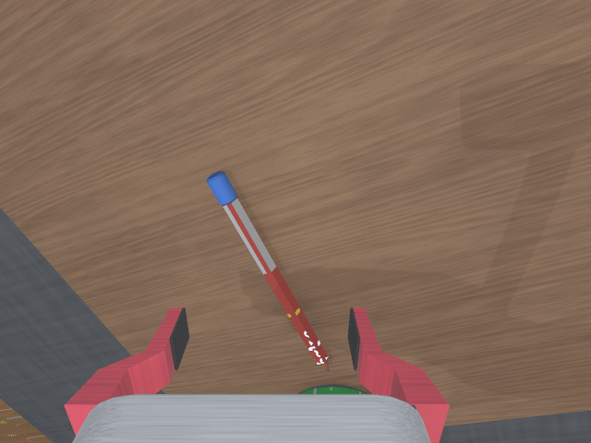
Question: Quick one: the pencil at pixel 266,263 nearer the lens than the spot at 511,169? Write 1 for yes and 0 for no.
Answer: 0

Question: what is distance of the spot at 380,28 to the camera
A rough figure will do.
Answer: 14 cm.

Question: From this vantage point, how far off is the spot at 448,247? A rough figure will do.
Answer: 18 cm.

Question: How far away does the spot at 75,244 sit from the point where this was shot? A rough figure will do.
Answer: 21 cm.

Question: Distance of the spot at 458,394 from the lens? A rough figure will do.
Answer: 24 cm.

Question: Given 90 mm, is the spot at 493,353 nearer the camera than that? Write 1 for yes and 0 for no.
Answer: 0

